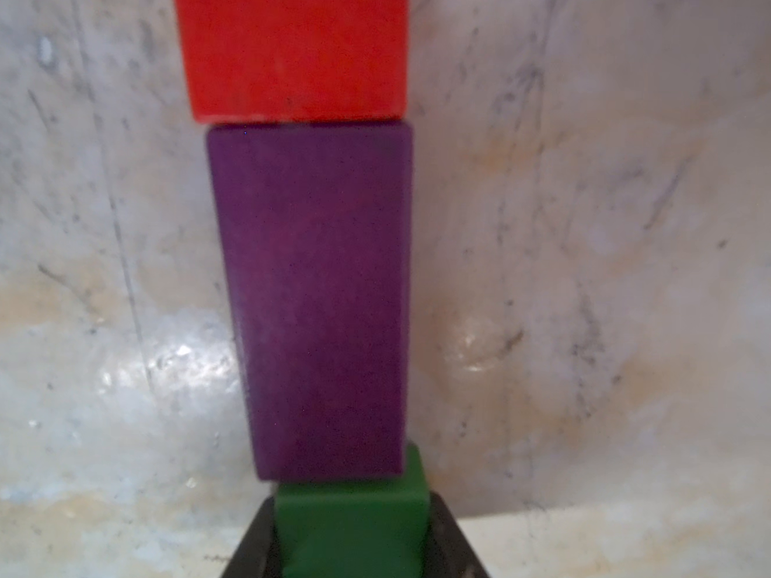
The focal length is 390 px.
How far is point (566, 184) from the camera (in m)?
0.073
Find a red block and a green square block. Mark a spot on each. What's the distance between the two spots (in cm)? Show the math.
Red block: at (311, 73), depth ≈ 5.3 cm
Green square block: at (350, 527), depth ≈ 8.0 cm
Gap across the image ≈ 7.2 cm
Depth gap = 8.0 − 5.3 = 2.7 cm
Straight-line distance = √(gap across the image² + depth gap²) = √(7.2² + 2.7²) = 7.7 cm
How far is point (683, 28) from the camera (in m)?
0.065
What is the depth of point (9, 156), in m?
0.069
